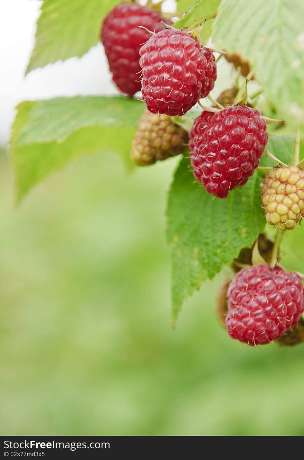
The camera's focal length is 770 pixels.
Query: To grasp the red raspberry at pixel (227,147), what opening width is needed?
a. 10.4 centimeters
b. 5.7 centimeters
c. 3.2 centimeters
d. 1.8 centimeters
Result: d
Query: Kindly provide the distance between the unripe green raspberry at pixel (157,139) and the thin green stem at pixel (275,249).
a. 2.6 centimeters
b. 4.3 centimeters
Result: b
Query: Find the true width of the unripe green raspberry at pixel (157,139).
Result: 1.4 centimeters.
